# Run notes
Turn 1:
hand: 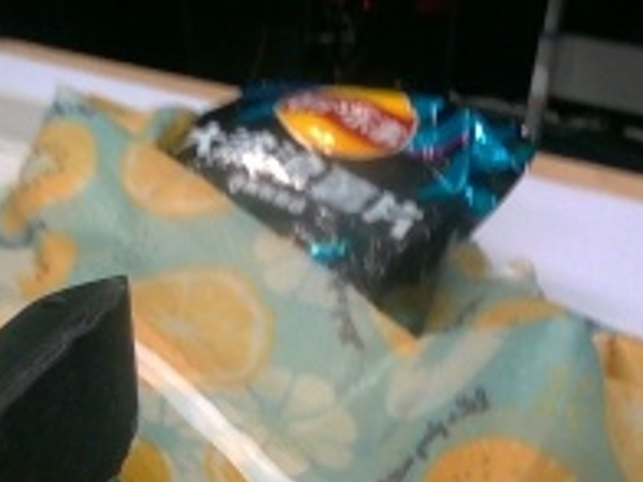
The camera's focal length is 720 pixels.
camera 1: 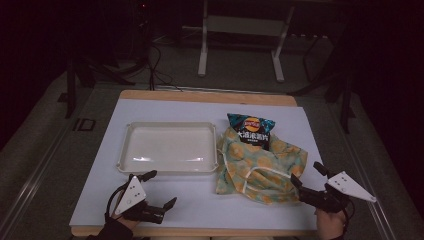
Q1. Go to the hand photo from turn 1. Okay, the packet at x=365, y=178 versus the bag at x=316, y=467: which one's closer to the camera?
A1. The bag, I think.

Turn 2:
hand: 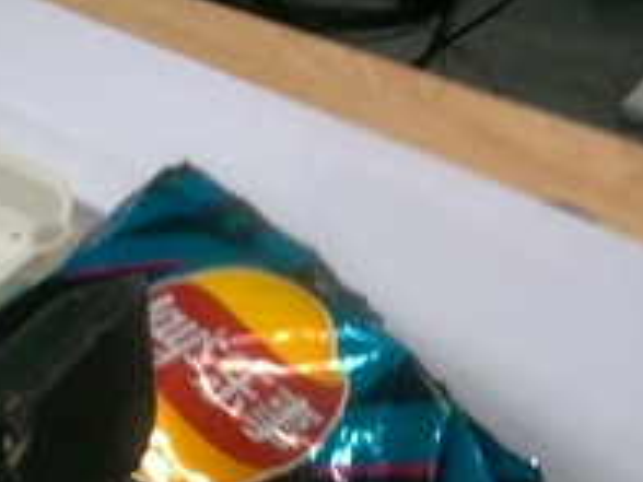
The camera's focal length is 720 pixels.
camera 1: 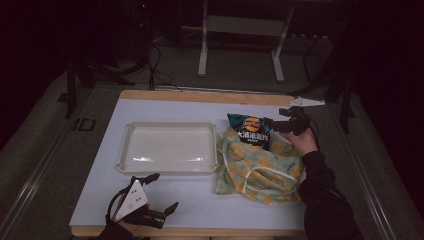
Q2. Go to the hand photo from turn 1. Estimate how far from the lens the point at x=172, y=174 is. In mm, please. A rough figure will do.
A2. About 238mm.

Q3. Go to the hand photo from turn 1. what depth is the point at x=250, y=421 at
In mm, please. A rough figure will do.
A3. The point at x=250, y=421 sits about 169mm away.

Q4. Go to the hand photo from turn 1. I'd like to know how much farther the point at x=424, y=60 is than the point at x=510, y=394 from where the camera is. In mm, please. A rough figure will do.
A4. Roughly 2051mm.

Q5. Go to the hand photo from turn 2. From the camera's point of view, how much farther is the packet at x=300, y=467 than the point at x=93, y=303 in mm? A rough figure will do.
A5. The packet at x=300, y=467 is 58mm farther back.

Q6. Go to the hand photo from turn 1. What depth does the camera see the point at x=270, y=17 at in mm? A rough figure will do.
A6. I'd estimate 1679mm.

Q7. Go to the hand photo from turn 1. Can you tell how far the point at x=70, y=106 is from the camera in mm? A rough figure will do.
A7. Looks like 266mm.

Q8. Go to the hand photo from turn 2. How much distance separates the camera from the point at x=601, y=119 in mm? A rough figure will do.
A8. Maybe 1344mm.

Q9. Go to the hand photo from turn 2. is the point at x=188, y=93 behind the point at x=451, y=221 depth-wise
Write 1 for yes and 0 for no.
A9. 1

